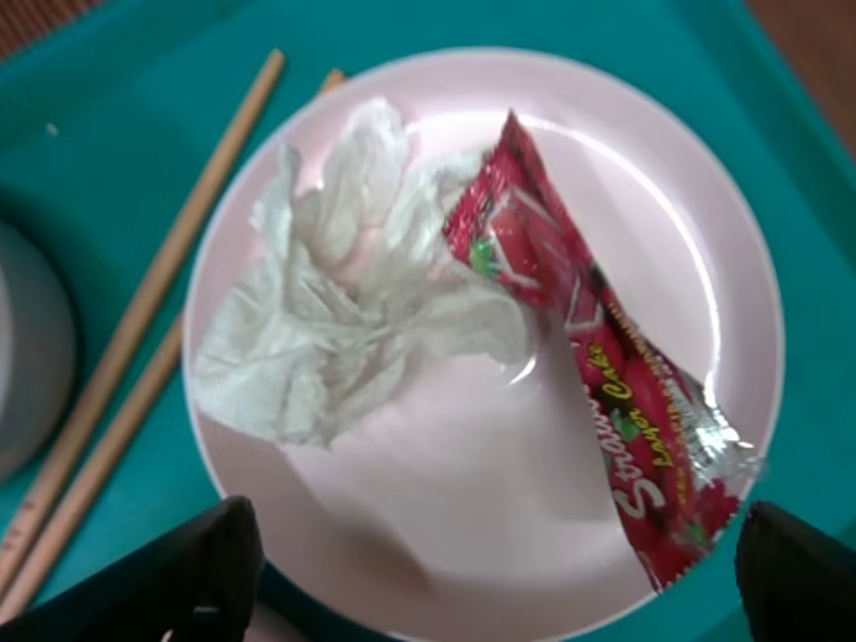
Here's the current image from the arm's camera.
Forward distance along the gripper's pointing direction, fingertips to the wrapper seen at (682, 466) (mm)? The axial distance from the jaws to the wrapper is 43 mm.
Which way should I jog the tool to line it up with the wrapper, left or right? Horizontally, the wrapper is offset from the gripper to the right.
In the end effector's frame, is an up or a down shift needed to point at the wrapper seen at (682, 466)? For pointing at the wrapper seen at (682, 466), the required vertical shift in the gripper frame is down.
